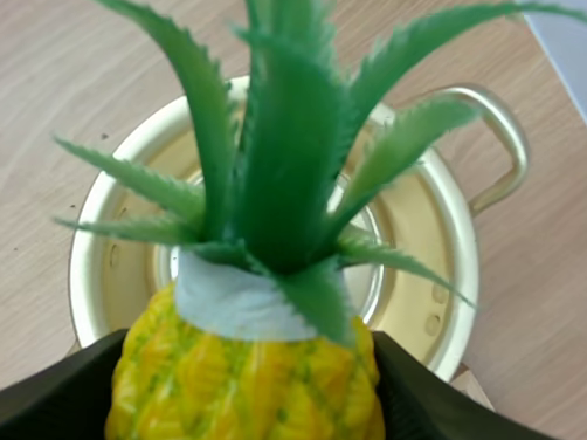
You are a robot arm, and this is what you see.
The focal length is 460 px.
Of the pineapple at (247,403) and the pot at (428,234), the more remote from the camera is the pot.
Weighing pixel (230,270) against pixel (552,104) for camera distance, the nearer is pixel (230,270).
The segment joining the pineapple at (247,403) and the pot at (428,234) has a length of 0.134 m.
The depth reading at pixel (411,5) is 0.257 m.
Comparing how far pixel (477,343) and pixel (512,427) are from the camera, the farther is pixel (477,343).
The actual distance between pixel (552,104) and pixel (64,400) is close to 0.290 m.
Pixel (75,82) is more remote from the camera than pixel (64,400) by 0.153 m.
